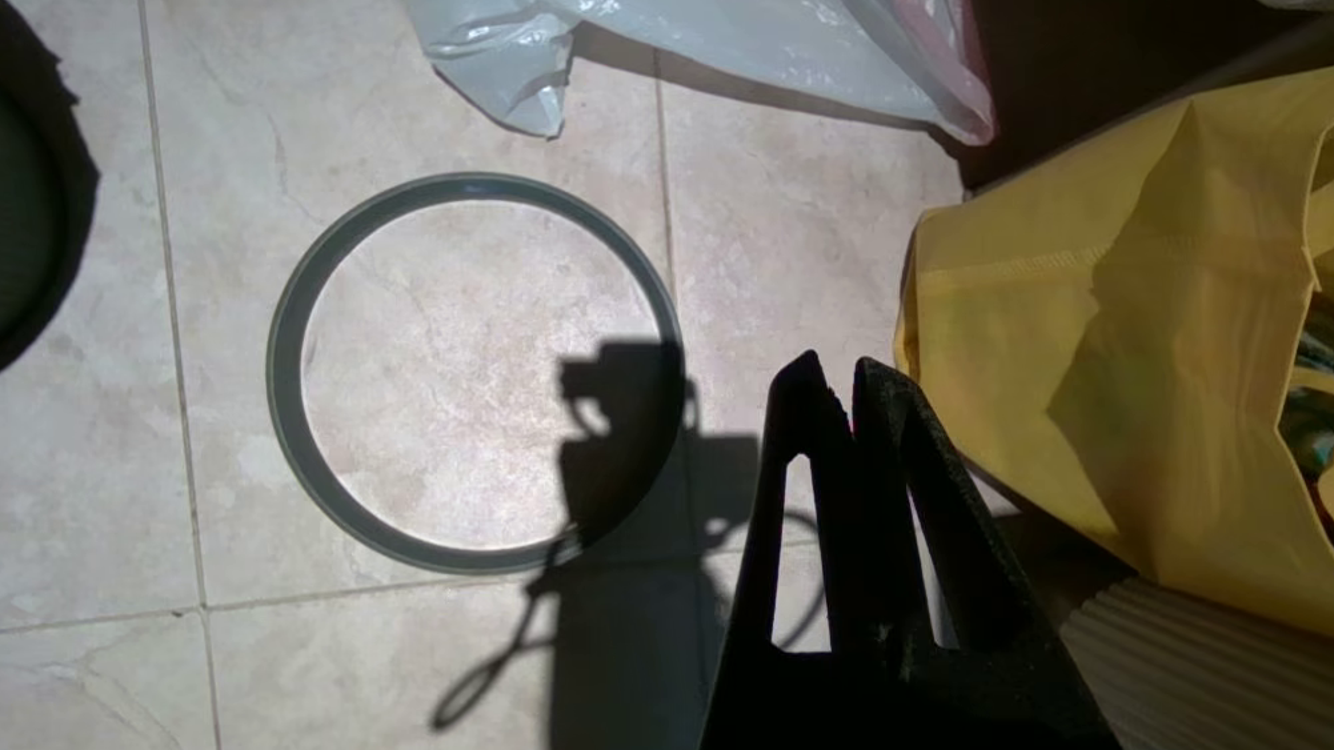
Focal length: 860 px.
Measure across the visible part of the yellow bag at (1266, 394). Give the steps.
Real span: about 23.6 cm
Opposite edges: (1211, 92), (1309, 629)
Span in pixels = sqrt((1309 - 1211)^2 + (629 - 92)^2) = 546 px
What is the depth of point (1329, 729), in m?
0.370
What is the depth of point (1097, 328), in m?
0.455
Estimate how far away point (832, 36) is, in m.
0.556
